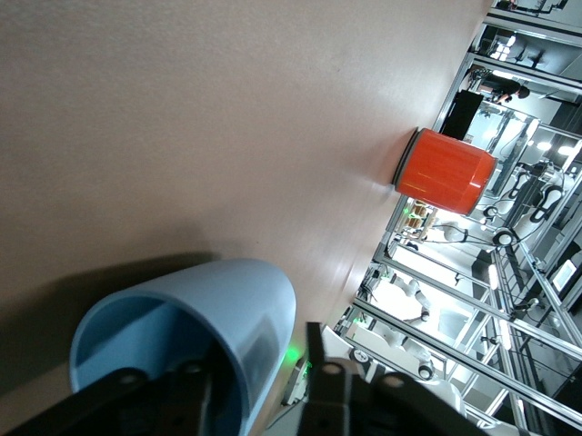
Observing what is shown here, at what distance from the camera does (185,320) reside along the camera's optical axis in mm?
206

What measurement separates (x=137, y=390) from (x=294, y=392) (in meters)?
0.85

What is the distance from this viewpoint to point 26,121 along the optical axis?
9.2 centimetres

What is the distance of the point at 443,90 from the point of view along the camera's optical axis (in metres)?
1.12

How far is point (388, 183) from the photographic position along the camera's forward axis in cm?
89.8

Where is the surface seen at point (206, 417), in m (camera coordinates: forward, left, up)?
(0.101, 0.025, -0.057)

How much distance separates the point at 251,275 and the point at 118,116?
0.321 ft

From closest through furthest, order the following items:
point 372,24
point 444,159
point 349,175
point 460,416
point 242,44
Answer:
point 460,416, point 242,44, point 372,24, point 349,175, point 444,159

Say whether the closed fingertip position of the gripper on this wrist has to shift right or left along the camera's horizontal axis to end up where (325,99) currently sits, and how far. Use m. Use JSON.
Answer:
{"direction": "right", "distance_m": 0.035}

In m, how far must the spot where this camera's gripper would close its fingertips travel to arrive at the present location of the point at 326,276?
0.48

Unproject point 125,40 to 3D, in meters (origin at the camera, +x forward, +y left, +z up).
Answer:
(0.107, 0.051, 0.055)

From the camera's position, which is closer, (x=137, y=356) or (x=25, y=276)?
(x=25, y=276)

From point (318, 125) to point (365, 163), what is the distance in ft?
0.83

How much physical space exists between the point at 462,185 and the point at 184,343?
0.82 m

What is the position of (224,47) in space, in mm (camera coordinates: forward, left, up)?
(147, 29, 73)

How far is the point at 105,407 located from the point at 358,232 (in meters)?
0.71

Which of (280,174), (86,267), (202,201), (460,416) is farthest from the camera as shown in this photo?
(280,174)

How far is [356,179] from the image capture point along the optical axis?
1.667ft

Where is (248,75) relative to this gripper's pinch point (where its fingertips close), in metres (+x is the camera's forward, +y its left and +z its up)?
(0.007, 0.012, 0.134)

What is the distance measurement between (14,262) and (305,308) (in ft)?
1.67

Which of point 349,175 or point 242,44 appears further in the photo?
point 349,175

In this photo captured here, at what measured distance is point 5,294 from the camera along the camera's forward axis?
108mm

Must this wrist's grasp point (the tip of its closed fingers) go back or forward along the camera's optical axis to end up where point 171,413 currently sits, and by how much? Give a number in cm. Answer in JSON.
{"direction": "back", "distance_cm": 7.7}

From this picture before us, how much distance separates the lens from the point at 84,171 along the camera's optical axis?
0.11 metres

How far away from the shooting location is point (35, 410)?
140mm

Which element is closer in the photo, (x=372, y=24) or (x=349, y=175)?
(x=372, y=24)

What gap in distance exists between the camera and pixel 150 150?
0.14m
